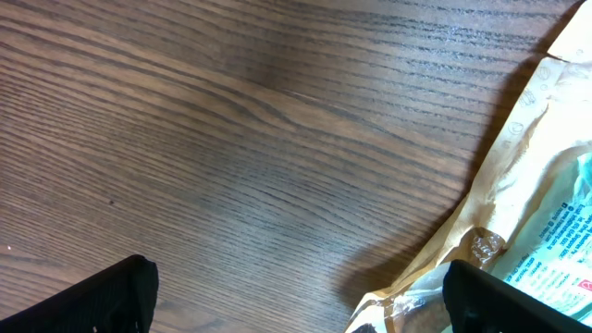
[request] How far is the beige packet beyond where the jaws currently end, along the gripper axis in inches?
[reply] 2 inches.
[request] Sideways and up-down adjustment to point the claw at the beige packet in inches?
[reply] 4 inches to the right, then 1 inch up.
